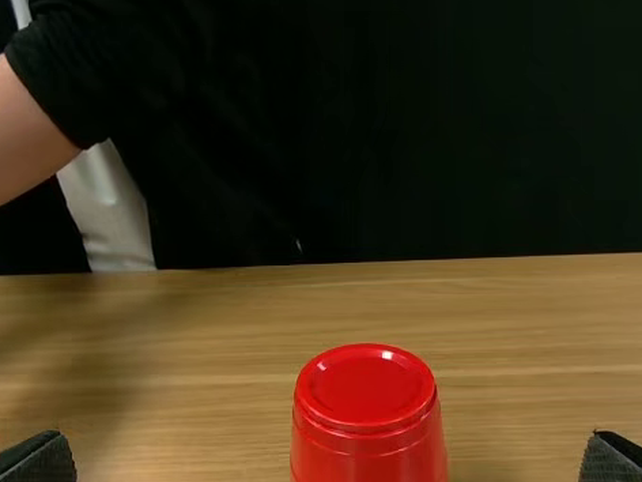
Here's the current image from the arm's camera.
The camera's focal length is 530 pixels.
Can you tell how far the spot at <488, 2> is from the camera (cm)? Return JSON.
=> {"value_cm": 56.9}
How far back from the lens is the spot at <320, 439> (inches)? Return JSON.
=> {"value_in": 8.4}
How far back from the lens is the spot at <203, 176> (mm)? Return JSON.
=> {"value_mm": 612}
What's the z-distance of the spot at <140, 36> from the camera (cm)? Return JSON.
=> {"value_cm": 45.1}
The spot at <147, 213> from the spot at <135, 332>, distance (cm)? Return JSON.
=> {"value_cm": 19.0}
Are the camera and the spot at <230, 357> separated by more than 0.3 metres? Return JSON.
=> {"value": true}
